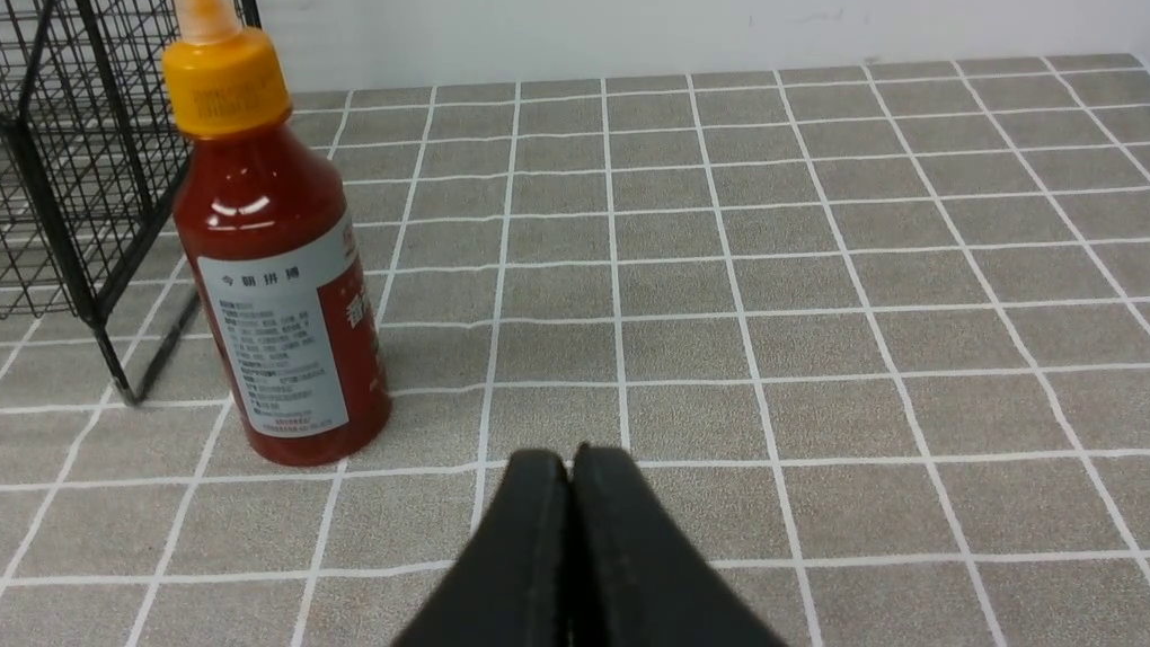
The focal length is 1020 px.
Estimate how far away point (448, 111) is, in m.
0.576
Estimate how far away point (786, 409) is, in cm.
36.1
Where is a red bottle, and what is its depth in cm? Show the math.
Pixel: (261, 209)
Edges: (175, 226), (336, 172)
Size in pixels = sqrt((336 - 175)**2 + (226 - 172)**2) = 170 px
Actual size ~ 5.1 cm
Distance = focal length * actual size / size in pixels = 1020 * 5.1 / 170 = 30.6 cm
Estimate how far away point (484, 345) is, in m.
0.402
